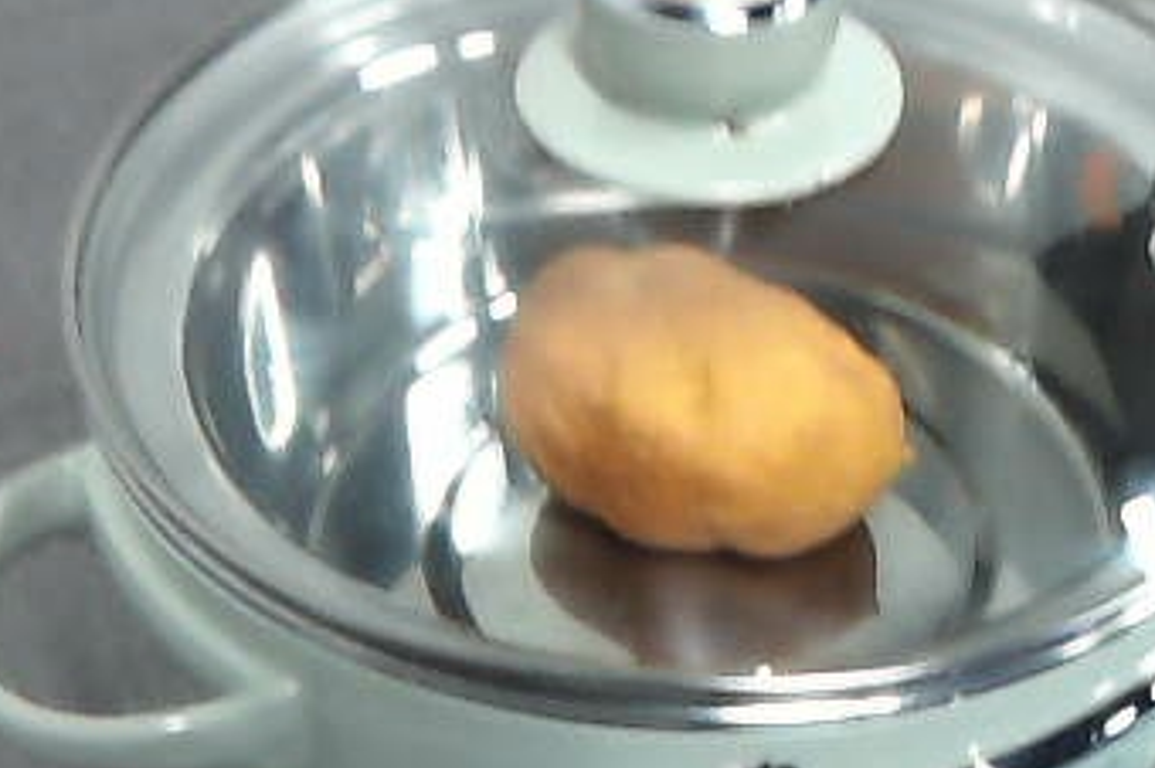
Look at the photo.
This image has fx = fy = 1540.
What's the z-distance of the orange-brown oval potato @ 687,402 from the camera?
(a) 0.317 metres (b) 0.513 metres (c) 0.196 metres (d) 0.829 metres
a
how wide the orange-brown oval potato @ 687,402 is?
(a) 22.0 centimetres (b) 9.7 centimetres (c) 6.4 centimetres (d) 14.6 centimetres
c
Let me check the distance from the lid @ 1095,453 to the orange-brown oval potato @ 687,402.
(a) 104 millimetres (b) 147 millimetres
a
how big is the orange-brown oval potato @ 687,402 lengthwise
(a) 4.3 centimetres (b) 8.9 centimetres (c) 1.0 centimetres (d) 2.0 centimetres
b
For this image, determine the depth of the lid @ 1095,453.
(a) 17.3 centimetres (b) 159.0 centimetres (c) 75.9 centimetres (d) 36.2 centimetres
d
